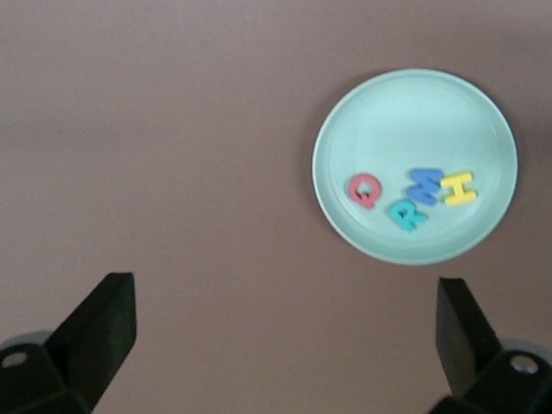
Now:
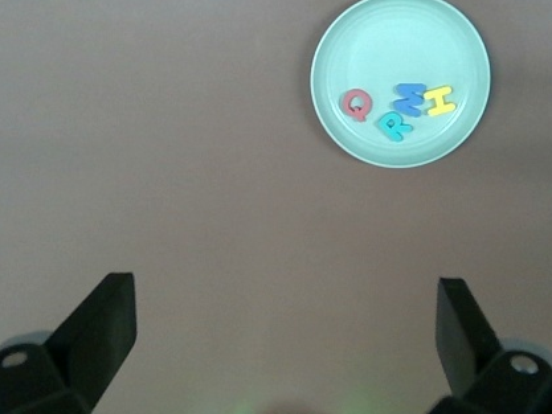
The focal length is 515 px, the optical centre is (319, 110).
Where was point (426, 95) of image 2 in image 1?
[444, 182]
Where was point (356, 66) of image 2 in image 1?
[364, 149]
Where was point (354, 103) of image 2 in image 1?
[361, 189]
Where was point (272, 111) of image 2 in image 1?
[269, 195]
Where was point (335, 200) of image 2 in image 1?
[339, 291]
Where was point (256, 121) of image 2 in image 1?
[251, 204]
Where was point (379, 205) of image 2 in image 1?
[388, 298]
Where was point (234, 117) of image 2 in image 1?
[227, 200]
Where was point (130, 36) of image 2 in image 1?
[111, 110]
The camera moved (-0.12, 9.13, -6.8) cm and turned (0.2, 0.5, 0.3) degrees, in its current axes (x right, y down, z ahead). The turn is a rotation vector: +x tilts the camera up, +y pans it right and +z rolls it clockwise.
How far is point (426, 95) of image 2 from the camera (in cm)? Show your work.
Same point in image 1: (444, 182)
Lens distortion: small
Corrected for the turn = (444, 182) rotated by (-0.2, -0.5, -0.3) degrees = (440, 183)
Shift in y = 183 − 95 = 88 px
Pixels from centre = 183 − 110 = 73 px
Depth = (focal length × move down − pixels from centre × move ahead) / shift = (515 × 9.13 − 73 × (-6.8)) / 88 = (4701.95 − (-496.4)) / 88 = 5198.35 / 88 = 59.1 cm
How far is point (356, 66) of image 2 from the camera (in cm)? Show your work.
Same point in image 1: (364, 149)
Lens distortion: small
Corrected for the turn = (364, 149) rotated by (-0.2, -0.5, -0.3) degrees = (360, 151)
Shift in y = 151 − 66 = 85 px
Pixels from centre = 151 − 110 = 41 px
Depth = (focal length × move down − pixels from centre × move ahead) / shift = (515 × 9.13 − 41 × (-6.8)) / 85 = (4701.95 − (-278.8)) / 85 = 4980.75 / 85 = 58.6 cm
